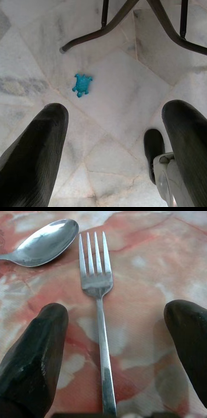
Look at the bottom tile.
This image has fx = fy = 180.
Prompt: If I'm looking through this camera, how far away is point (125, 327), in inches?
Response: Close to 4.4 in.

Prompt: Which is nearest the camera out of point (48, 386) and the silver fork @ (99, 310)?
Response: Point (48, 386) is in front.

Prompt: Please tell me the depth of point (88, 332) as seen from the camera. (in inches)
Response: Point (88, 332) sits about 4.4 in away.

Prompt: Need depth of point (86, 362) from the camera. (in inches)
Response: It's 4.0 in away.

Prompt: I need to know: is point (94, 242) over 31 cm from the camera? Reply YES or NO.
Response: NO

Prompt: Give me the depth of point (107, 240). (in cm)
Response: 15.6 cm from the camera.

